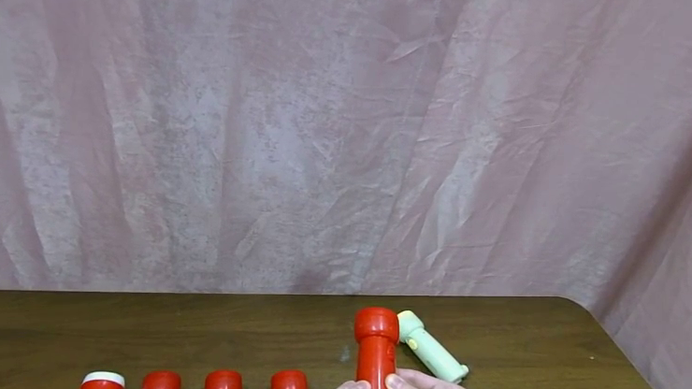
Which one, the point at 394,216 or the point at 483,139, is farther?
the point at 394,216

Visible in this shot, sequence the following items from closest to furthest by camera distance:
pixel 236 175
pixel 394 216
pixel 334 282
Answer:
pixel 236 175, pixel 394 216, pixel 334 282

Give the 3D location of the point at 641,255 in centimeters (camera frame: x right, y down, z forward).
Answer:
(45.7, 10.6, 75.0)

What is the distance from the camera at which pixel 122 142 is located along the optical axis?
1.691 feet

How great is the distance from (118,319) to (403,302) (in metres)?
0.456

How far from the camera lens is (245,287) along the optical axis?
710 millimetres

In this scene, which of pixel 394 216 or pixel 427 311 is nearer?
pixel 394 216

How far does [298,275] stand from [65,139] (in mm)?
389

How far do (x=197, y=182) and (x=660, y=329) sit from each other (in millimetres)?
686

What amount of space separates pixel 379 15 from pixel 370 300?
0.501 m

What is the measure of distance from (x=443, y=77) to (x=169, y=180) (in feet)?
1.186

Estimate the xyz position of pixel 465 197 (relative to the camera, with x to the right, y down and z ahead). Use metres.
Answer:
(0.164, 0.005, 0.642)

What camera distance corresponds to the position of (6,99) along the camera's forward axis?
1.517 ft

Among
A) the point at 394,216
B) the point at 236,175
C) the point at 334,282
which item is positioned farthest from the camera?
the point at 334,282

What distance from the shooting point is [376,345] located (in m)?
0.438

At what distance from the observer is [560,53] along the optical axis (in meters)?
0.522

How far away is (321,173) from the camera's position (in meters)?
0.577

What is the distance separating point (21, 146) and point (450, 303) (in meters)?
0.674

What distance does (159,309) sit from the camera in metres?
0.683

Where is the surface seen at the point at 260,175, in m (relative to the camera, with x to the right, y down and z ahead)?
(-0.111, -0.027, 0.577)

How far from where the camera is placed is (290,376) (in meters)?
0.558

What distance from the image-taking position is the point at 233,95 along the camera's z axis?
495 millimetres
